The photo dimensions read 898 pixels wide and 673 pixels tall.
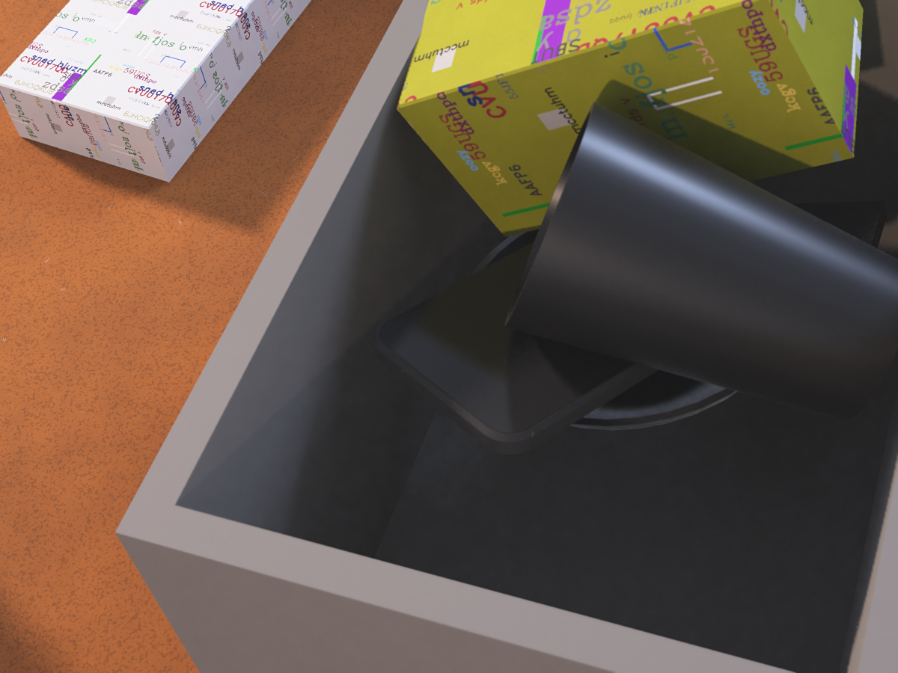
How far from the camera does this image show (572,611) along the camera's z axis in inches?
20.65

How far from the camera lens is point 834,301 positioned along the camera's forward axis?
1.292 ft

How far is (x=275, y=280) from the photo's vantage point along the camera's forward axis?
417 millimetres

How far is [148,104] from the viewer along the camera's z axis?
66.7 cm

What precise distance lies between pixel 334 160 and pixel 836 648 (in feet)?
0.815

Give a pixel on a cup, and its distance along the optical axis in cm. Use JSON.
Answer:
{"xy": [706, 276], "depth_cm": 39.0}

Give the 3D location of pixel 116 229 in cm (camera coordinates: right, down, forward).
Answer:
(-15.8, -5.1, 67.2)

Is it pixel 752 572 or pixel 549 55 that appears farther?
pixel 752 572

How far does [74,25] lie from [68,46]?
0.016 meters

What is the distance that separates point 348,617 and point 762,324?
0.457 feet

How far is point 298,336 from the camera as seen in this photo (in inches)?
16.90

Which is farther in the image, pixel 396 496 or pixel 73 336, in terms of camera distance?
pixel 73 336

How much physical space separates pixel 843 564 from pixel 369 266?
210 millimetres

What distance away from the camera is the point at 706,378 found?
414 millimetres

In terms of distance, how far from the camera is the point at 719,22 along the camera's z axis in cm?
40.1

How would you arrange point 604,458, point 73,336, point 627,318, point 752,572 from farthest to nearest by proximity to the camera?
1. point 73,336
2. point 604,458
3. point 752,572
4. point 627,318

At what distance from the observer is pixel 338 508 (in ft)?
1.628

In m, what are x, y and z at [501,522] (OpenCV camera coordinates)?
(0.021, 0.072, 0.550)
